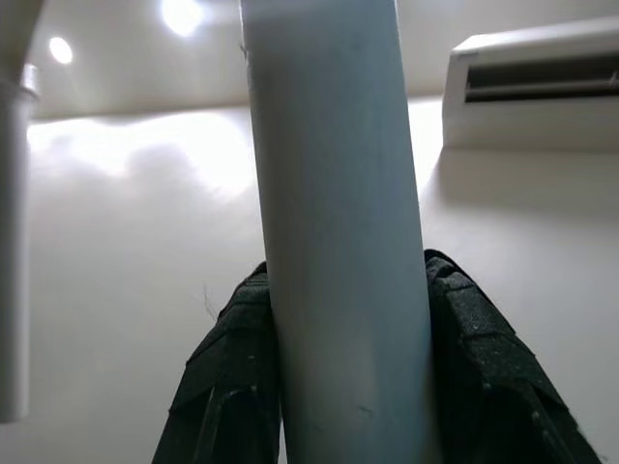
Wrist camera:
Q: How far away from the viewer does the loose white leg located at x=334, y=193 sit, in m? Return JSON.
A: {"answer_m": 0.065}
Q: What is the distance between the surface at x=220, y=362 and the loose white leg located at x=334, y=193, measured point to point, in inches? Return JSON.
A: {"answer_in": 1.3}
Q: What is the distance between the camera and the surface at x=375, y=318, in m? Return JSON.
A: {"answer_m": 0.066}
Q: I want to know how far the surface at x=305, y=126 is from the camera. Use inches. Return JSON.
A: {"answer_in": 2.6}
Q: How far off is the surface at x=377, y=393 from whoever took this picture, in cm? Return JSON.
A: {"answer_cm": 6.6}
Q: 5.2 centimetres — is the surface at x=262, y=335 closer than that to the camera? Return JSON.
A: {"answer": false}
